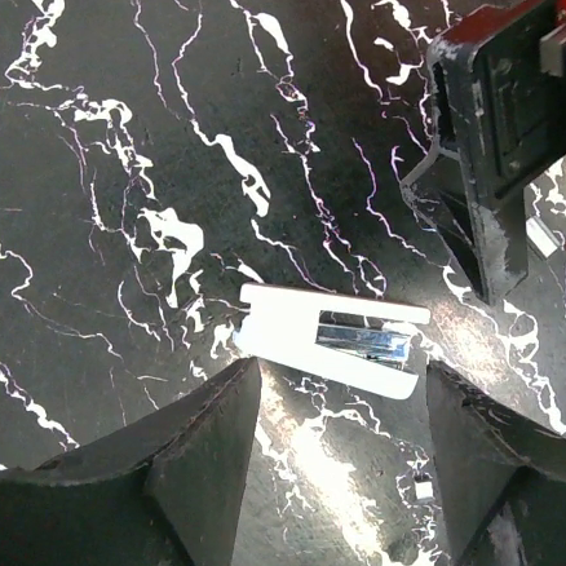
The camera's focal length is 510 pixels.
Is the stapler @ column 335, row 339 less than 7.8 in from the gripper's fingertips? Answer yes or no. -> yes
